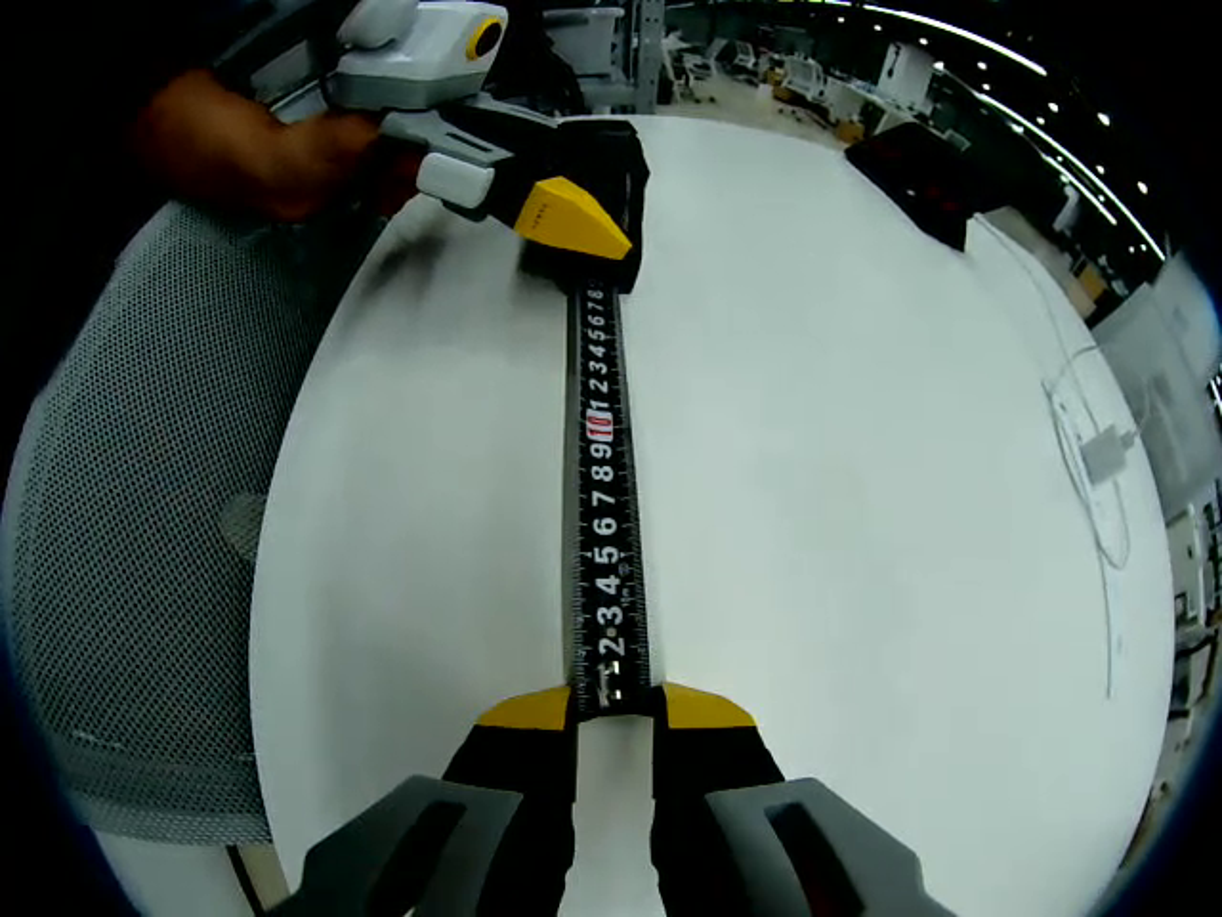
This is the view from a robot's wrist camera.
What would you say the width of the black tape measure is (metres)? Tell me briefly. My estimate is 0.021 m.
